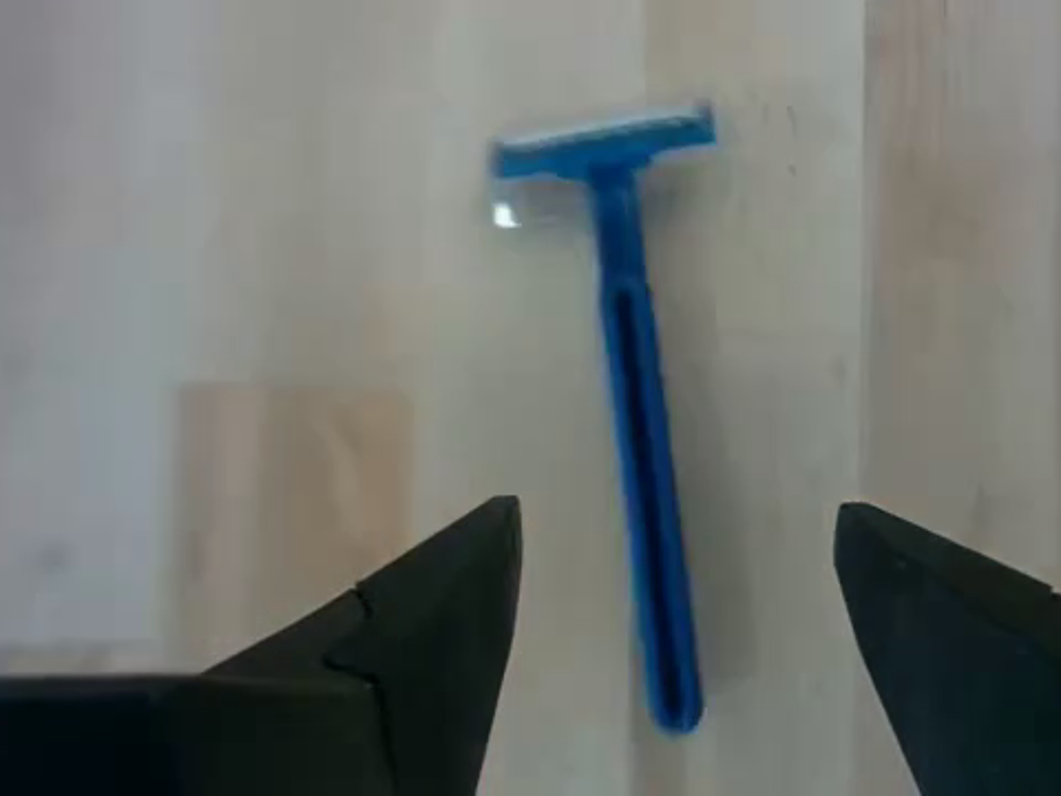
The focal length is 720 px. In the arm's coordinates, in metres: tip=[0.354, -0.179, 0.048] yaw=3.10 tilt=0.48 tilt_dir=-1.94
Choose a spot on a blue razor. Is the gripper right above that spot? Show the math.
Blue razor: at (633, 399)
Going straight down, the gripper lands at: (644, 519)
Offset right in the image ≈ -0.003 m
Offset up in the image ≈ 0.023 m
Image right, in the arm's axes = (cos(yaw), sin(yaw)) = (cos(3.10), sin(3.10)) = (-0.999, 0.042)
Image up, in the arm's axes = (-sin(yaw), cos(yaw)) = (-0.042, -0.999)
Move = offset right × image right + offset up × image up = -0.003 × (-0.999, 0.042) + 0.023 × (-0.042, -0.999) = (0.002, -0.023) m
Goal = tip + move = (0.354, -0.179) + (0.002, -0.023) = (0.356, -0.202) m
Length of the move = √(0.002² + (-0.023)²) = 0.023 m
Lined up (within 0.02 m)? 0.023 ≥ 0.02, so no
